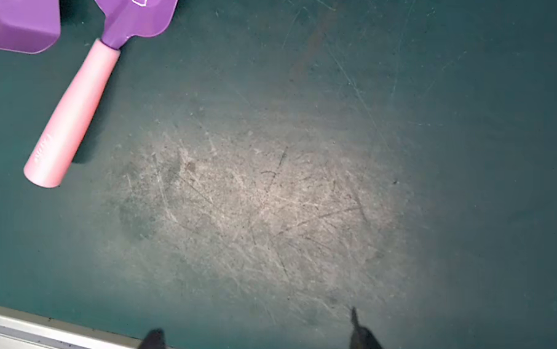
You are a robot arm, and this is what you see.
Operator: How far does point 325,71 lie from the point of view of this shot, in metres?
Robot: I'd estimate 0.251 m.
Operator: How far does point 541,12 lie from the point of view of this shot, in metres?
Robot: I'd estimate 0.225 m.
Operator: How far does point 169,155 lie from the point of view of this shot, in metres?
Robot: I'd estimate 0.286 m.
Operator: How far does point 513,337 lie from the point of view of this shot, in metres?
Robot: I'd estimate 0.286 m.
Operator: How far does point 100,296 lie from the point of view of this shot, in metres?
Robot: I'd estimate 0.334 m.
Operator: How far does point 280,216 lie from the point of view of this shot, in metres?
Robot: I'd estimate 0.286 m.
